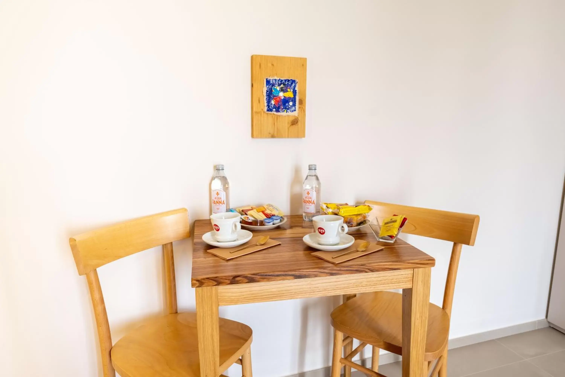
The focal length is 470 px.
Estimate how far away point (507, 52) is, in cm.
209.1
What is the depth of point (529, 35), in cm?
211.0
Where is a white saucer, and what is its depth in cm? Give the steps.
Pixel: (325, 248)
Opposite edges: (302, 240), (354, 241)
Span in pixels = sqrt((354 - 302)**2 + (241 - 240)**2) = 52 px
Actual span ~ 16.6 cm
Depth = focal length * actual span / span in pixels = 470 * 16.6 / 52 = 150.0 cm
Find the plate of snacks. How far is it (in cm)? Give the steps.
Pixel: (261, 217)
Opposite edges: (235, 211), (286, 217)
Span in pixels = sqrt((286 - 235)**2 + (217 - 211)**2) = 51 px
Actual span ~ 18.6 cm
Depth = focal length * actual span / span in pixels = 470 * 18.6 / 51 = 171.4 cm
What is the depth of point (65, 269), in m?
1.66
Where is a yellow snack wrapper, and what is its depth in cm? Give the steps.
Pixel: (353, 209)
Opposite edges: (338, 211), (372, 208)
Span in pixels = sqrt((372 - 338)**2 + (211 - 208)**2) = 34 px
Actual span ~ 12.1 cm
Depth = focal length * actual span / span in pixels = 470 * 12.1 / 34 = 167.3 cm
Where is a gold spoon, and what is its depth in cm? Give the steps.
Pixel: (359, 249)
Opposite edges: (332, 257), (370, 243)
Span in pixels = sqrt((370 - 332)**2 + (257 - 243)**2) = 40 px
Actual span ~ 12.6 cm
Depth = focal length * actual span / span in pixels = 470 * 12.6 / 40 = 148.1 cm
